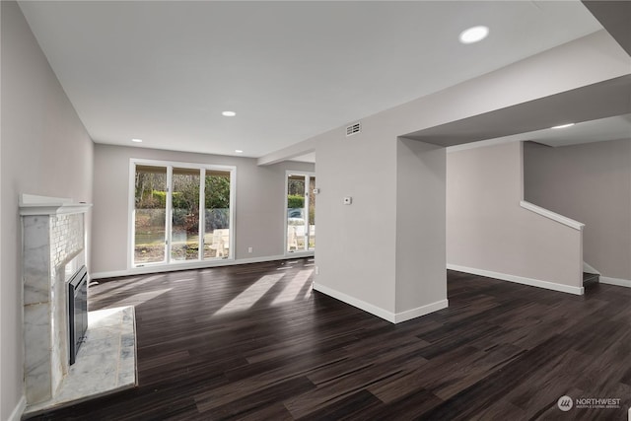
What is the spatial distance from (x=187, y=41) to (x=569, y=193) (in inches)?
288

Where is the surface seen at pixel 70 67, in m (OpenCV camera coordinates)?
(-2.17, -1.26, 2.56)

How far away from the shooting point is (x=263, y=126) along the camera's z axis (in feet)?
14.3

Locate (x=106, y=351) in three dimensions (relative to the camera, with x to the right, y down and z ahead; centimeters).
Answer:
(-198, 134, 275)

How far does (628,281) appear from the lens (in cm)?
519

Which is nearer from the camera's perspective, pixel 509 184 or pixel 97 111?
pixel 97 111

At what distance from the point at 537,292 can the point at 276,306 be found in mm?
4239

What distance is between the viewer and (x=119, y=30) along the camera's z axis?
2.01 meters

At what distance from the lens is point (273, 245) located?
24.7 feet

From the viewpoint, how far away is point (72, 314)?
251 centimetres

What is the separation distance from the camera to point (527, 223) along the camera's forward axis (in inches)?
206

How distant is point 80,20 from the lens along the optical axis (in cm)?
191

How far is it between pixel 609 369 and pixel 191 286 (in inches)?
211

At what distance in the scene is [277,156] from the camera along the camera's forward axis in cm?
628

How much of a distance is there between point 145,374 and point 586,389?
3.51 m

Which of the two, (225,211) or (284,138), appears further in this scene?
(225,211)

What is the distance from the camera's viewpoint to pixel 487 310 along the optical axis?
3.92 meters

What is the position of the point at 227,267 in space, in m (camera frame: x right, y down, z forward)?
(-2.02, 1.31, 6.64)

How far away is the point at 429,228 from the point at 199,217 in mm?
4987

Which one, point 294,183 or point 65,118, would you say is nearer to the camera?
point 65,118

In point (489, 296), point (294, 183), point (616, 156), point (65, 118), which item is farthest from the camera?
point (294, 183)

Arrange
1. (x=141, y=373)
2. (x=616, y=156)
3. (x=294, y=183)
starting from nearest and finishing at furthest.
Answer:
1. (x=141, y=373)
2. (x=616, y=156)
3. (x=294, y=183)

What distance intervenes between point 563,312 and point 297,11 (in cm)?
476
